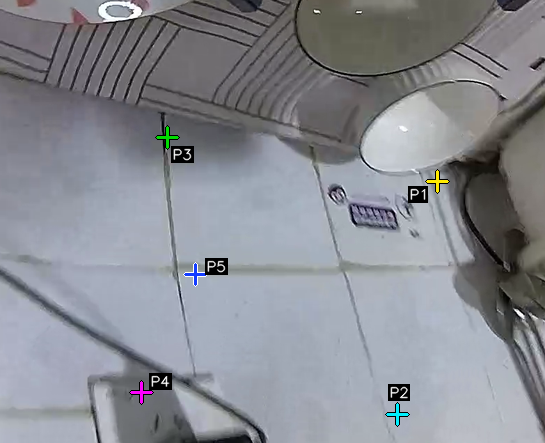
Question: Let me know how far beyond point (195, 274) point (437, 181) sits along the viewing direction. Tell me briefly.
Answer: 20.9 centimetres, approximately.

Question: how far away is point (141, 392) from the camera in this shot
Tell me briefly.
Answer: Close to 29.8 centimetres.

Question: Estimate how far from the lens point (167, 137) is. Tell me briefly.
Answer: About 39.6 centimetres.

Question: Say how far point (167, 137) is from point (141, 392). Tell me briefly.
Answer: They're about 19.4 centimetres apart.

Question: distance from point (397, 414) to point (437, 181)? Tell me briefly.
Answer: Straight line: 28.5 centimetres.

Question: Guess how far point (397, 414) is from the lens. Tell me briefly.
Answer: It's 39.6 centimetres away.

